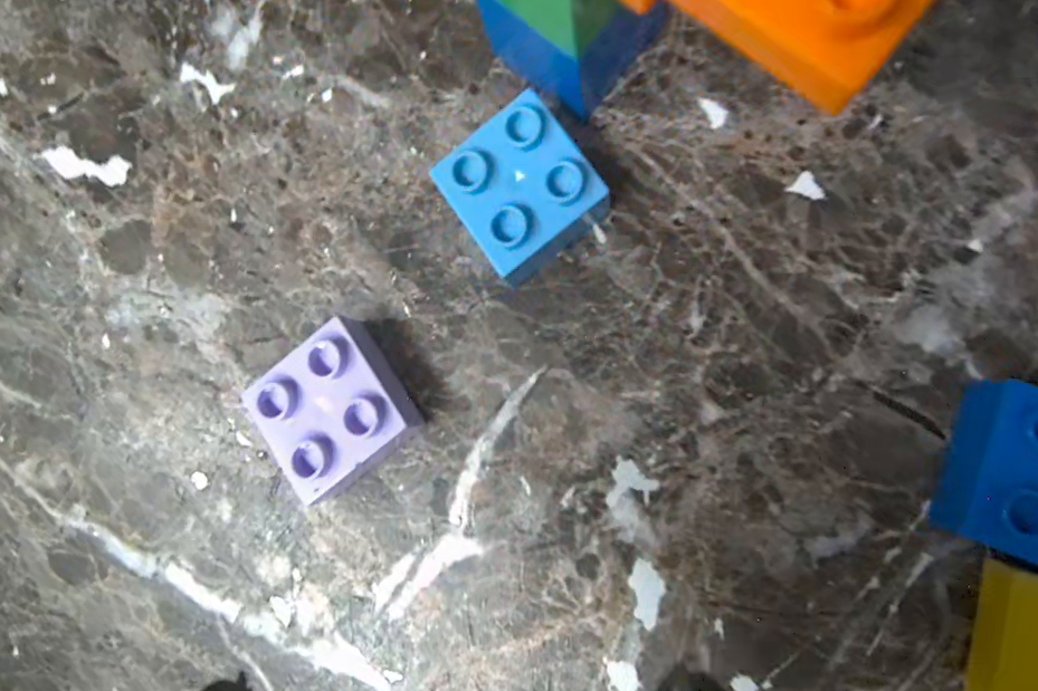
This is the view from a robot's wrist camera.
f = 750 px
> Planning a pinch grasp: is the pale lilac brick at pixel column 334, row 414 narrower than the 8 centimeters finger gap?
Yes
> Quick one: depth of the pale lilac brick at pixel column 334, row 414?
Depth: 7.2 inches.
